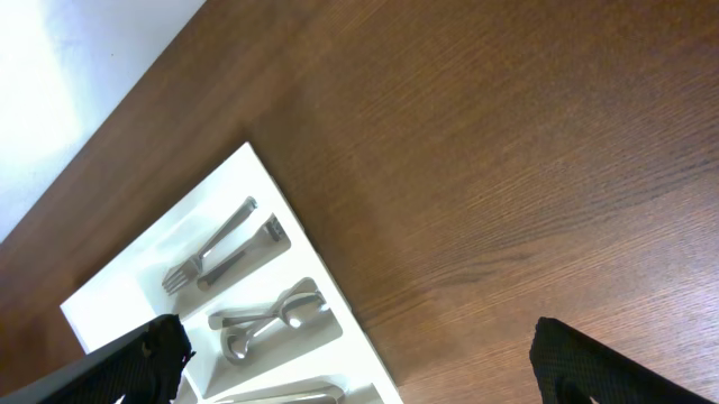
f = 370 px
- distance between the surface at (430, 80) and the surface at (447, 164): 8.1 centimeters
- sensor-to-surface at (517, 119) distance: 31.9 centimeters
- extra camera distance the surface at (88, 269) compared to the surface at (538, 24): 27.5 centimeters
